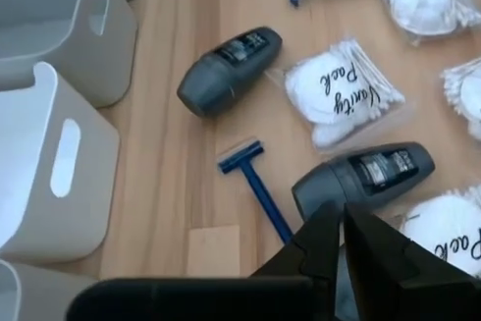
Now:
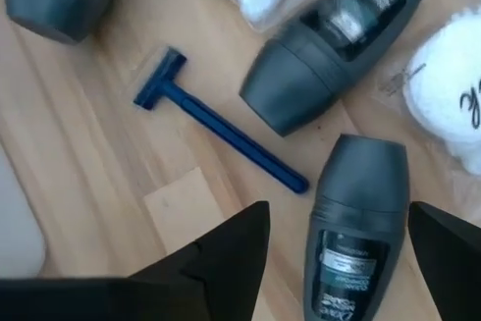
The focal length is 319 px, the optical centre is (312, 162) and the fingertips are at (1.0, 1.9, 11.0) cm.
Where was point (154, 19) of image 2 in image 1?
[254, 120]
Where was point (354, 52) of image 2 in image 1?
[375, 191]
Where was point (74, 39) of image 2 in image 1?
[204, 115]
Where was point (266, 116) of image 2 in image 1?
[304, 211]
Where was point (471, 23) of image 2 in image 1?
[457, 201]
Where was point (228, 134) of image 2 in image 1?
[271, 212]
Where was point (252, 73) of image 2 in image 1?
[306, 178]
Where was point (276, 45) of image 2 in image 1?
[327, 167]
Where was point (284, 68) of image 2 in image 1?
[327, 183]
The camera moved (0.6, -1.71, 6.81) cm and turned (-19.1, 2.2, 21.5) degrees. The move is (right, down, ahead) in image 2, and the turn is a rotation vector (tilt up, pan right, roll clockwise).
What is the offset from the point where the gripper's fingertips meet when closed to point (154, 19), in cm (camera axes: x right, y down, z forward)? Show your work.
Match in image 1: (254, 120)
Lens distortion: small
Corrected for the turn = (254, 120) rotated by (19.1, -2.2, -21.5) degrees = (202, 35)
Disparity in x = 202 - 154 = 48 px
Pixels from centre = 202 - 312 = -110 px
Depth = (focal length × move right - pixels from centre × move ahead) / disparity = (319 × 0.6 - (-110) × 6.81) / 48 = (191.4 - (-749.1)) / 48 = 940.5 / 48 = 19.6 cm
Right of the camera = (x - centre x) × depth / focal length = (154 - 312) × 19.6 / 319 = -9.7 cm
Down from the camera = (y - centre y) × depth / focal length = (19 - 162) × 19.6 / 319 = -8.8 cm
Offset = (right, down, depth) - fingertips = (-9.7, -8.8, 19.6) - (1.0, 1.9, 11.0) = (-10.7, -10.7, 8.6) cm
If I closed now, would that point be between the fingertips? no
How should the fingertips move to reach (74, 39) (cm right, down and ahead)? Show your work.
Match in image 1: (204, 115)
Lens distortion: small
Corrected for the turn = (204, 115) rotated by (19.1, -2.2, -21.5) degrees = (148, 50)
Disparity in x = 148 - 74 = 74 px
Pixels from centre = 148 - 312 = -164 px
Depth = (focal length × move right - pixels from centre × move ahead) / disparity = (319 × 0.6 - (-164) × 6.81) / 74 = (191.4 - (-1116.84)) / 74 = 1308.24 / 74 = 17.7 cm
Right of the camera ≈ -13.4 cm
Down from the camera ≈ -6.9 cm
Offset = (right, down, depth) - fingertips = (-13.4, -6.9, 17.7) - (1.0, 1.9, 11.0) = (-14.4, -8.8, 6.7) cm
If I closed now, would that point be between the fingertips? no
